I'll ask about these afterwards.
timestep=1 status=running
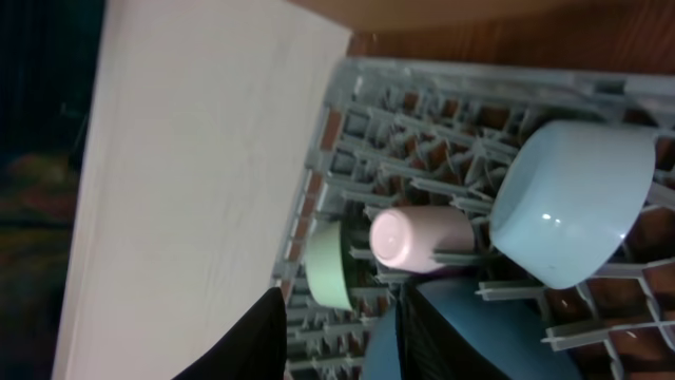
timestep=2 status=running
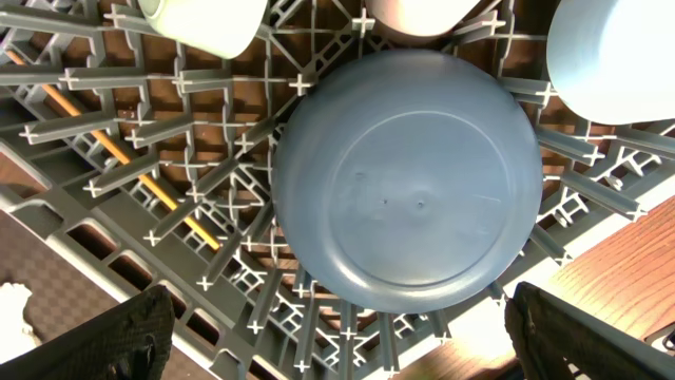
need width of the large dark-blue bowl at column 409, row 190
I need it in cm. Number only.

17.8

